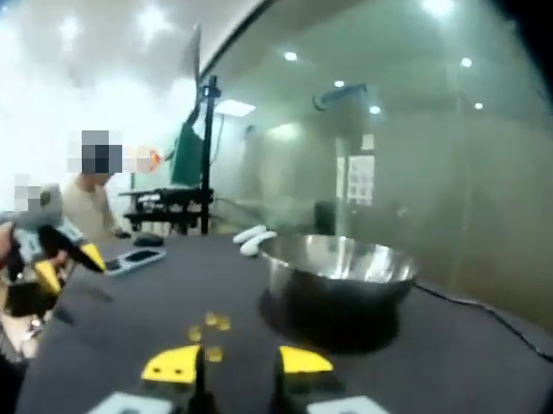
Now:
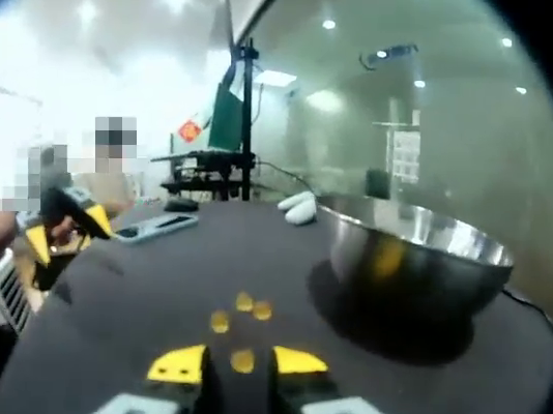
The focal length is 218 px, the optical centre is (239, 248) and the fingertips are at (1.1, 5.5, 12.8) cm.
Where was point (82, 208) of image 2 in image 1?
[76, 246]
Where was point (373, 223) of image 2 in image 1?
[303, 258]
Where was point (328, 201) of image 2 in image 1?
[269, 244]
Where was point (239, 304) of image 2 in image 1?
[207, 320]
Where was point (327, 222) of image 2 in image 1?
[265, 262]
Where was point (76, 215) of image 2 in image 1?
[70, 251]
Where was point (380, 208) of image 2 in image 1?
[310, 245]
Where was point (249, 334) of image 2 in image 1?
[215, 341]
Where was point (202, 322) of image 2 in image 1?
[182, 334]
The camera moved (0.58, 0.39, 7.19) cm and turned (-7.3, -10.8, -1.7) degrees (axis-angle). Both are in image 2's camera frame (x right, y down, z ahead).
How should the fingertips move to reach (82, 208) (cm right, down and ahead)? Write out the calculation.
In image 1: (76, 246)
Lens distortion: too large to triangulate
Depth by eye ≈ 19.9 cm
Right of the camera ≈ -18.0 cm
Down from the camera ≈ -4.6 cm
Offset = (right, down, depth) − fingertips = (-18.0, -4.6, 19.9) − (1.1, 5.5, 12.8) = (-19.1, -10.1, 7.1) cm
Between the fingers? no
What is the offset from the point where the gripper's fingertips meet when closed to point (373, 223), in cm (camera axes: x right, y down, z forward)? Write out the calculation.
In image 1: (303, 258)
Lens distortion: too large to triangulate
Depth by eye ≈ 21.4 cm
Right of the camera ≈ 15.2 cm
Down from the camera ≈ -2.9 cm
Offset = (right, down, depth) − fingertips = (15.2, -2.9, 21.4) − (1.1, 5.5, 12.8) = (14.1, -8.4, 8.6) cm
Between the fingers? no
